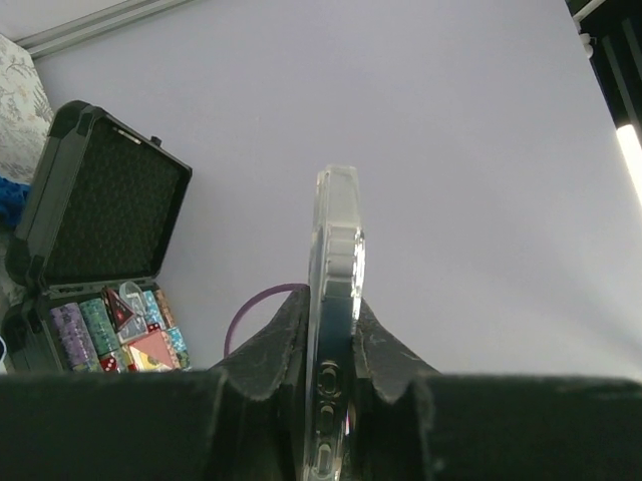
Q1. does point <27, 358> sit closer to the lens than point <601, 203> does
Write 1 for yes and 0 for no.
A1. 1

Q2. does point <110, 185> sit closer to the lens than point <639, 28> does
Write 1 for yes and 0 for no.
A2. 1

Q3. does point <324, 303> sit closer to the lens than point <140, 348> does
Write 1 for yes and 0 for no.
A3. 1

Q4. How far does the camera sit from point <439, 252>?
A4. I'd estimate 788 millimeters.

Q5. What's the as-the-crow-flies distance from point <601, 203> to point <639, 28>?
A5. About 1817 millimeters, straight-line.

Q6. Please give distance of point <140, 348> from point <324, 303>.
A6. I get 569 millimeters.

